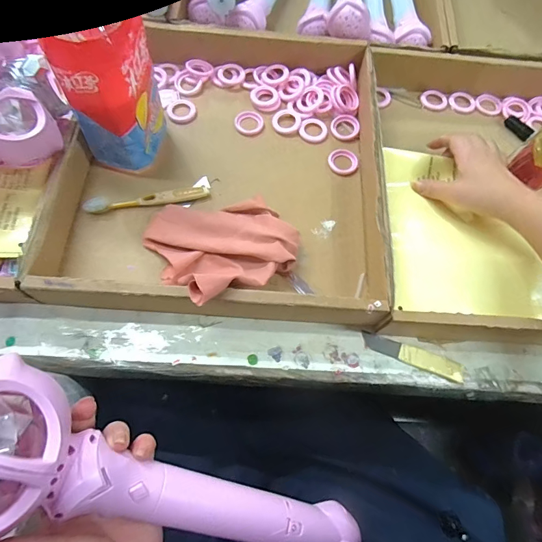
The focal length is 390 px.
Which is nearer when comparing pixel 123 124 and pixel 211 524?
pixel 211 524

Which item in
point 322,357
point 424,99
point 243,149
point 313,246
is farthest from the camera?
point 424,99

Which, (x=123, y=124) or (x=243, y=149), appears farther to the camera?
(x=243, y=149)

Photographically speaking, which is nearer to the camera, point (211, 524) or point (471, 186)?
point (211, 524)

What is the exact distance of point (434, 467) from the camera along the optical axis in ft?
1.517

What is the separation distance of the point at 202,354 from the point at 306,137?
30.4cm

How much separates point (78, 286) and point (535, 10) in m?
0.794

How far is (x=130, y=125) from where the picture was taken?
1.328 feet

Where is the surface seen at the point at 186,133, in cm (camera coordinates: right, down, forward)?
(-10.8, -17.6, 50.0)

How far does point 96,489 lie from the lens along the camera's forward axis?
23.3 centimetres

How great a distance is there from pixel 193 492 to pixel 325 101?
46.9cm

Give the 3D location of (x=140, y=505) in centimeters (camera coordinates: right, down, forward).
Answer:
(-8.5, 15.1, 25.2)

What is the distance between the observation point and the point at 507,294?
0.423m

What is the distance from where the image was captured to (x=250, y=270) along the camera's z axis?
0.406 meters

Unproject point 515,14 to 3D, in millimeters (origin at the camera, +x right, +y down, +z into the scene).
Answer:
(393, -411, 626)

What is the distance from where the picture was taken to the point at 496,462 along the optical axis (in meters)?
1.011

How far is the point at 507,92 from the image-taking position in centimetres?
56.2

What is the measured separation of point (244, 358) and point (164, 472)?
0.142 metres

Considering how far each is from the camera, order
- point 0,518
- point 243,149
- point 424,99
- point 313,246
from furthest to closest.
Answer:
point 424,99, point 243,149, point 313,246, point 0,518

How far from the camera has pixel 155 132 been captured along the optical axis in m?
0.452

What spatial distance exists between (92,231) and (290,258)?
22.2 cm

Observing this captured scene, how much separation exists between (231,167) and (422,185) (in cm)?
23.5

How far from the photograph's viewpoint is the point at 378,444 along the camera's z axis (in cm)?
48.3
